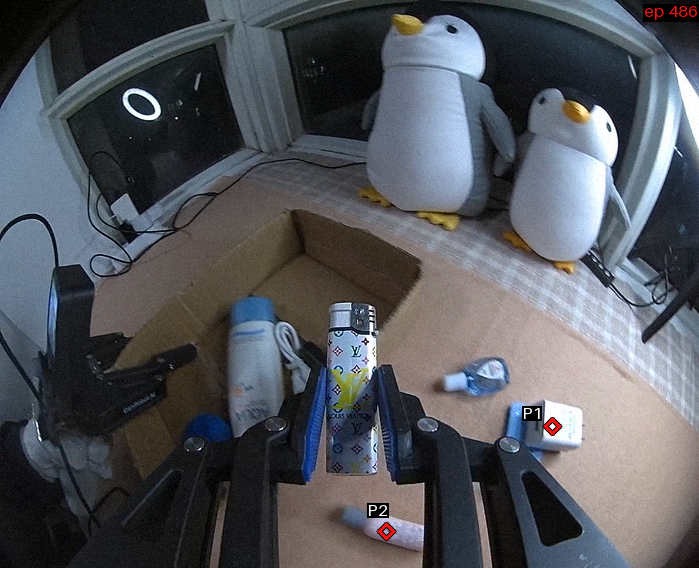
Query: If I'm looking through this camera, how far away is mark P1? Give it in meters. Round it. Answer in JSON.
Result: {"answer_m": 0.14}
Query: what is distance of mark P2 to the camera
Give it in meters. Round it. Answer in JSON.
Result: {"answer_m": 0.13}
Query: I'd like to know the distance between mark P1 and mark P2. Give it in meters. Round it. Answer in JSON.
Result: {"answer_m": 0.14}
